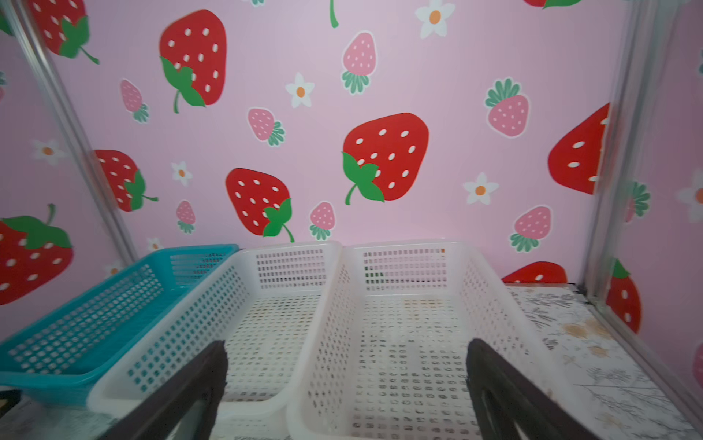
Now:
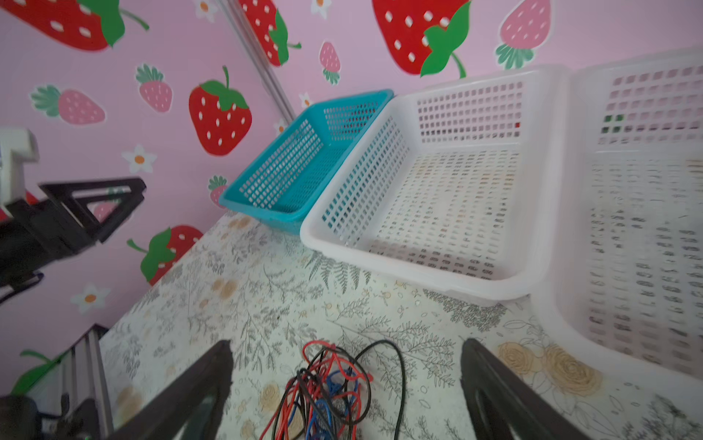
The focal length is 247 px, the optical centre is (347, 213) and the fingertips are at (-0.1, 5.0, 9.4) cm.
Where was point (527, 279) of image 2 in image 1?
[284, 395]
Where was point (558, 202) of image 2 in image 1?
[315, 331]
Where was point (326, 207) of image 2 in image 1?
[136, 360]
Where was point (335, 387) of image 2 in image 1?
out of view
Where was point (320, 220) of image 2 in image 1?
[124, 377]
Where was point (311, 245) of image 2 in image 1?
[99, 408]
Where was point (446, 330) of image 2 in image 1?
out of view
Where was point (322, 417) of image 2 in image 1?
out of view
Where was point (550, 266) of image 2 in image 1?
[300, 379]
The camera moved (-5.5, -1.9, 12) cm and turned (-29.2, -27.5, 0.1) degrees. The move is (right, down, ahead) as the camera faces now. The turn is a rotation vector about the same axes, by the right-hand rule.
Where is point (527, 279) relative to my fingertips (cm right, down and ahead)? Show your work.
In image 1: (284, 395)
Lens distortion: small
Corrected for the turn = (284, 395) rotated by (29.2, 27.5, -0.1) degrees = (408, 242)
Disparity in x = 408 - 527 = -119 px
Pixels from centre = 408 - 347 = 61 px
Depth = (focal length * move right - pixels from centre * move ahead) / disparity = (247 * (-5.5) - 61 * 12) / (-119) = (-1358.5 - 732) / (-119) = -2090.5 / (-119) = 17.6 cm
Right of the camera ≈ 12.9 cm
Down from the camera ≈ 4.4 cm
From the fingertips = (right, down, depth) - fingertips = (12.9, 4.4, 17.6) - (-0.1, 5.0, 9.4) = (13.0, -0.6, 8.2) cm
Between the fingers? no
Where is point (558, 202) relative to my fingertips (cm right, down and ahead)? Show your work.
In image 1: (315, 331)
Lens distortion: small
Corrected for the turn = (315, 331) rotated by (29.2, 27.5, -0.1) degrees = (437, 197)
Disparity in x = 437 - 558 = -121 px
Pixels from centre = 437 - 347 = 90 px
Depth = (focal length * move right - pixels from centre * move ahead) / disparity = (247 * (-5.5) - 90 * 12) / (-121) = (-1358.5 - 1080) / (-121) = -2438.5 / (-121) = 20.2 cm
Right of the camera = (x - centre x) * depth / focal length = (558 - 347) * 20.2 / 247 = 17.3 cm
Down from the camera = (y - centre y) * depth / focal length = (202 - 213) * 20.2 / 247 = -0.9 cm
From the fingertips = (right, down, depth) - fingertips = (17.3, -0.9, 20.2) - (-0.1, 5.0, 9.4) = (17.4, -5.9, 10.8) cm
Between the fingers? no
